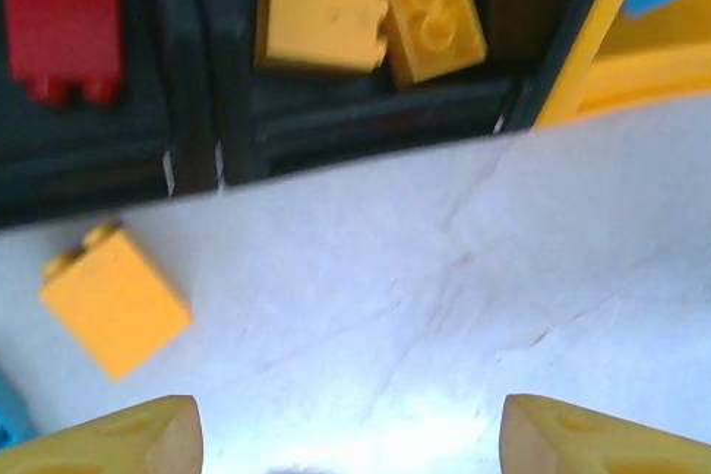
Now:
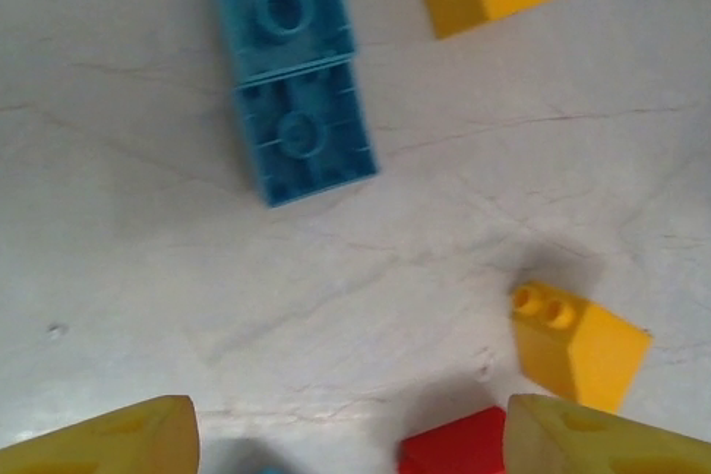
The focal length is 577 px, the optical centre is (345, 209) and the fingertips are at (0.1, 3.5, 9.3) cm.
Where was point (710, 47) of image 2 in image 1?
[398, 248]
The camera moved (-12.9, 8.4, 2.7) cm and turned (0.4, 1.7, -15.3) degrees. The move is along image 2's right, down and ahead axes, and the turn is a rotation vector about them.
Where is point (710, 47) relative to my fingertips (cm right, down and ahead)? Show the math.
In image 1: (398, 248)
Lens distortion: small
Without the rotation = (398, 248) rotated by (-0.4, -1.7, 15.3) degrees = (368, 262)
Shift in x = 368 - 710 = -342 px
Pixels from centre = 368 - 345 = 23 px
Depth = (focal length · move right - pixels from centre · move ahead) / shift = (577 · (-12.9) - 23 · 2.7) / (-342) = (-7443.3 - 62.1) / (-342) = -7505.4 / (-342) = 21.9 cm
Right of the camera ≈ 14.0 cm
Down from the camera ≈ -6.2 cm
Offset = (right, down, depth) - fingertips = (14.0, -6.2, 21.9) - (0.1, 3.5, 9.3) = (13.9, -9.7, 12.6) cm
Between the fingers? no
